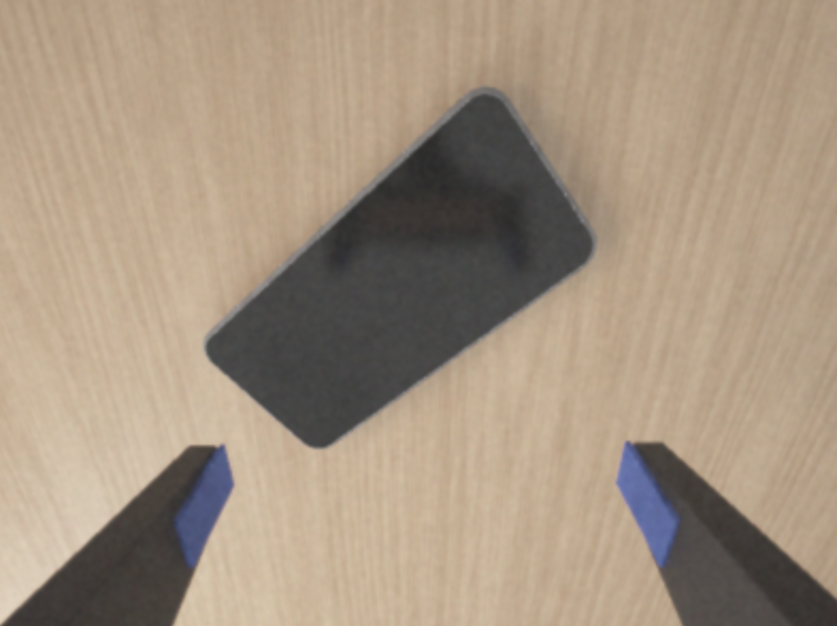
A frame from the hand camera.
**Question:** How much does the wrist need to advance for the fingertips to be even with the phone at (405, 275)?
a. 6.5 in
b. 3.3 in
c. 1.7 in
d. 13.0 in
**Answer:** b. 3.3 in

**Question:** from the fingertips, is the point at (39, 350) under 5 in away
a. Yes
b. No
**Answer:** b. No

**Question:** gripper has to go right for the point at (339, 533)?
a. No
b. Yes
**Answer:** a. No

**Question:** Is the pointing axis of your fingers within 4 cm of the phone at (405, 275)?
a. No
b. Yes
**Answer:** b. Yes

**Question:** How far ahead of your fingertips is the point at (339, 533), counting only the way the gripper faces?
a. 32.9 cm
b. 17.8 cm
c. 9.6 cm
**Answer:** c. 9.6 cm

